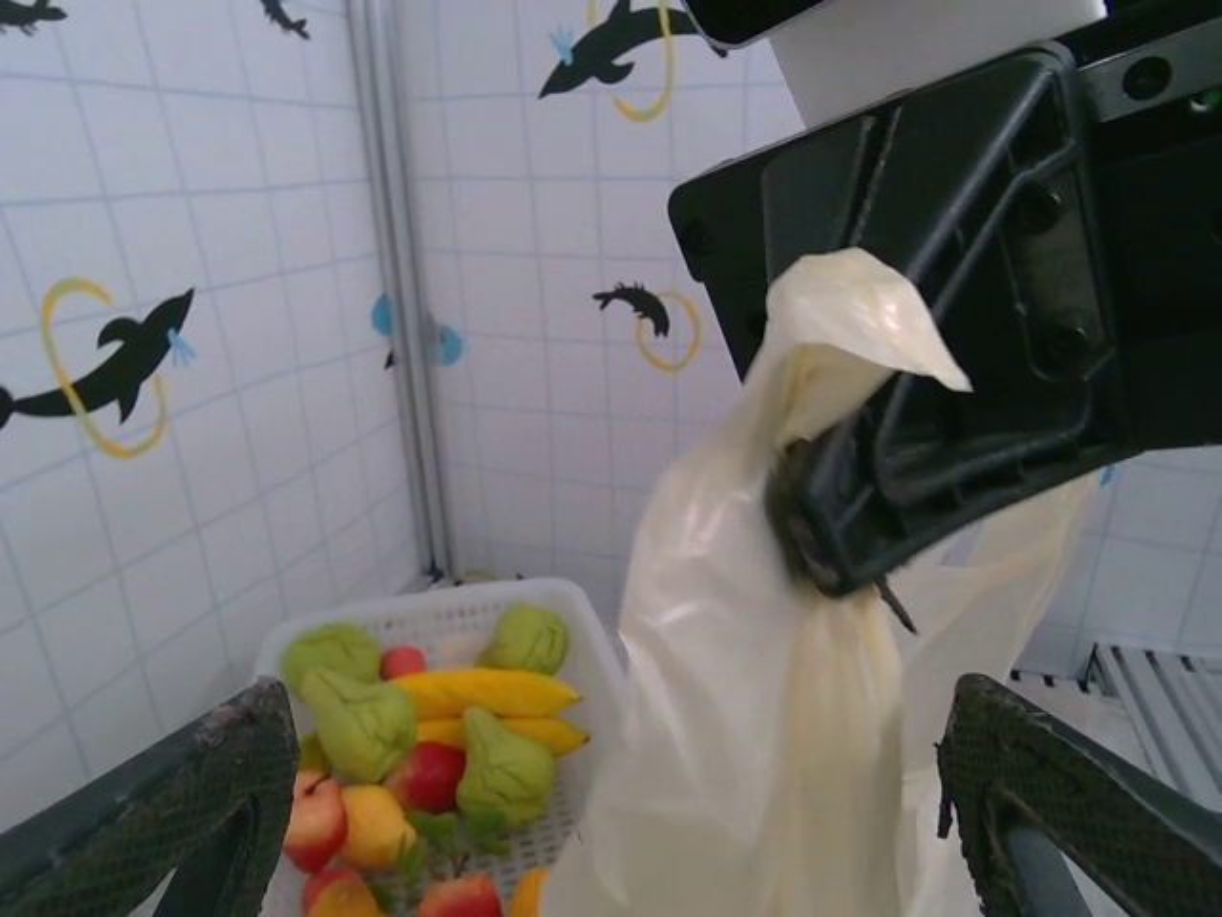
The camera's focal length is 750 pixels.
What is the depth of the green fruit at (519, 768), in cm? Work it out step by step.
Actual span ≈ 6.2 cm
Endpoints: (466, 764), (554, 771)
Apparent span = sqrt((554 - 466)^2 + (771 - 764)^2) = 88 px
Distance = focal length * actual span / apparent span = 750 * 6.2 / 88 = 52.8 cm
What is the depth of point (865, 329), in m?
0.08
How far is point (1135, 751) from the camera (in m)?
0.61
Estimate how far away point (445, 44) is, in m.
0.72
